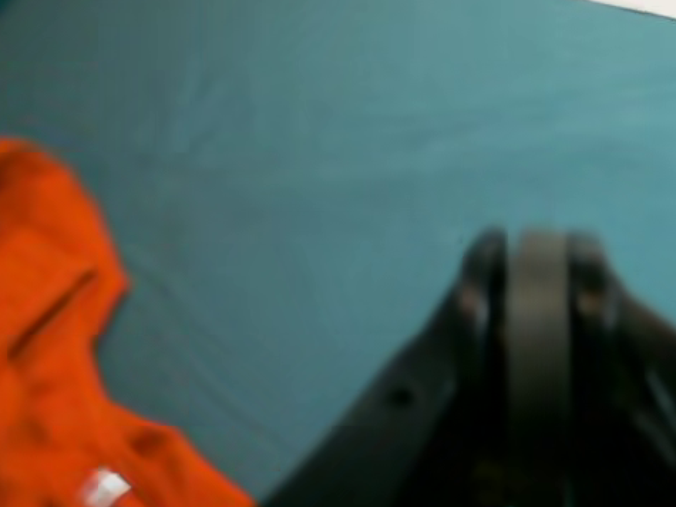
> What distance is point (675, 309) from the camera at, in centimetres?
~28 cm
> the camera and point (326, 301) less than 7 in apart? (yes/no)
No
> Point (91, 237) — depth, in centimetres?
~38 cm
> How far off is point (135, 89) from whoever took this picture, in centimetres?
~42 cm
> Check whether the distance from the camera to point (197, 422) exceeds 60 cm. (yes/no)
No
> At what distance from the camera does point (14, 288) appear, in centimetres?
~36 cm
